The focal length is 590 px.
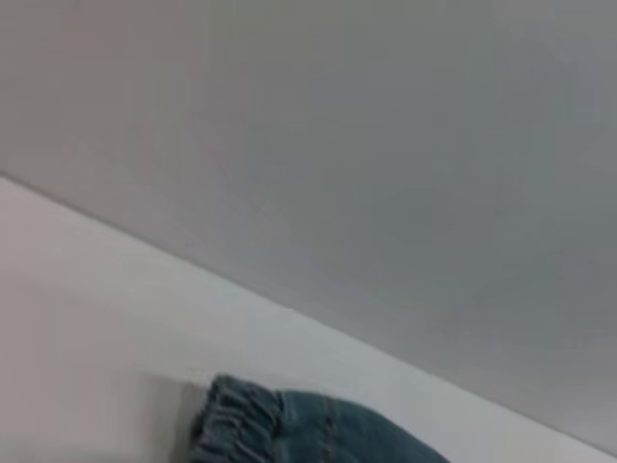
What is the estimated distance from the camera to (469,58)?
0.951 feet

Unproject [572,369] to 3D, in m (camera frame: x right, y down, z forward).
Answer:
(0.244, 0.124, 0.540)

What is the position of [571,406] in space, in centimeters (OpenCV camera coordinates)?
(27.1, 17.5, 60.1)

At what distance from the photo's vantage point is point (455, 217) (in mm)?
371

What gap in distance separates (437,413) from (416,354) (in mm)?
50

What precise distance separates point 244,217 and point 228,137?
0.198 ft

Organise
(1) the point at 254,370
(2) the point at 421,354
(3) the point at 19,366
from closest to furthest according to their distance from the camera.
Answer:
(3) the point at 19,366, (1) the point at 254,370, (2) the point at 421,354

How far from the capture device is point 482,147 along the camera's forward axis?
33.2 cm

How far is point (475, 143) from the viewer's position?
329mm

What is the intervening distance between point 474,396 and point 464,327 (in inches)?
4.85

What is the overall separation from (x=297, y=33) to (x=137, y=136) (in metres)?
0.099

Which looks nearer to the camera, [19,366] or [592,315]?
[19,366]

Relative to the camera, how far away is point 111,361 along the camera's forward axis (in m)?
0.293

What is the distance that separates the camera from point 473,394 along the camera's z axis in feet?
1.826

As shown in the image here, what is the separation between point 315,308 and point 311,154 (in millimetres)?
144

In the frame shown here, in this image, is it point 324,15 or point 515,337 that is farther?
point 515,337

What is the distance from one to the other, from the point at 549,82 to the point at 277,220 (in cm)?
16.7

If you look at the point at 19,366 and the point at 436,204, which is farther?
the point at 436,204

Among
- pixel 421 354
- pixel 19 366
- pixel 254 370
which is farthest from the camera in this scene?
pixel 421 354

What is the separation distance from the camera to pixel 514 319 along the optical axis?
0.466 metres

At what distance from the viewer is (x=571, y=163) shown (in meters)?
0.350

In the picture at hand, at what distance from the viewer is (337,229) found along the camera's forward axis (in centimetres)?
36.9

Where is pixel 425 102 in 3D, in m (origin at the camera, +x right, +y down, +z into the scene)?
(0.063, -0.068, 0.306)
